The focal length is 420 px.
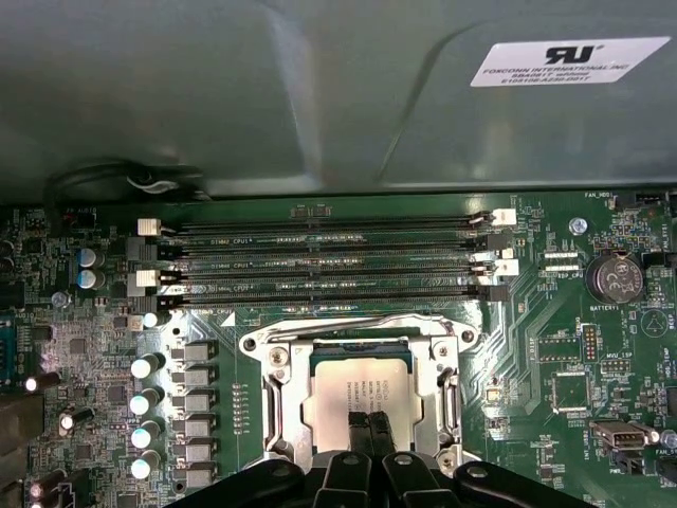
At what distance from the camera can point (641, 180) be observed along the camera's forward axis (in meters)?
0.180

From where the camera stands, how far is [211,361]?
180mm

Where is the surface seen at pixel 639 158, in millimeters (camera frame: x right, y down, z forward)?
(108, -36, 148)

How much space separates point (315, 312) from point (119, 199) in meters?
0.099

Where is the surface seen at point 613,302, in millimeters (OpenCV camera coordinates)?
(119, 18, 179)

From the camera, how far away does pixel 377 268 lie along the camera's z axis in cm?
18.2

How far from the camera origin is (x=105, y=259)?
0.596 feet

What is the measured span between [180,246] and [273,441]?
0.092 m

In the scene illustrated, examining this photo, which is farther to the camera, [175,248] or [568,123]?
[175,248]

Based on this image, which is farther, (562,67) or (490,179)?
(490,179)

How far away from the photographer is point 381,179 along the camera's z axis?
167 mm

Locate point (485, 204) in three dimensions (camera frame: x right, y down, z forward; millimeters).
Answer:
(65, -24, 184)

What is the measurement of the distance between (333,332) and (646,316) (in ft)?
0.457

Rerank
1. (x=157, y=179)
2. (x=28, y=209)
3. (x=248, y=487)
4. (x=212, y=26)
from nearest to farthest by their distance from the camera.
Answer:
(x=212, y=26) → (x=248, y=487) → (x=157, y=179) → (x=28, y=209)

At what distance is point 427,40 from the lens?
7.0cm

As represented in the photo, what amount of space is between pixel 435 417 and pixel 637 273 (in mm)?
107

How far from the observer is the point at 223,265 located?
181mm

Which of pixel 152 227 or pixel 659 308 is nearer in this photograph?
pixel 152 227

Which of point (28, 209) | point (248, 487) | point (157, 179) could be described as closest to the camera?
point (248, 487)

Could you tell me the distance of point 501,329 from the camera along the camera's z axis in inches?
7.19

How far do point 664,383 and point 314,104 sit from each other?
0.195 metres

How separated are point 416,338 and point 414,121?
0.099 m

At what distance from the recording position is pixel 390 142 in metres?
0.124
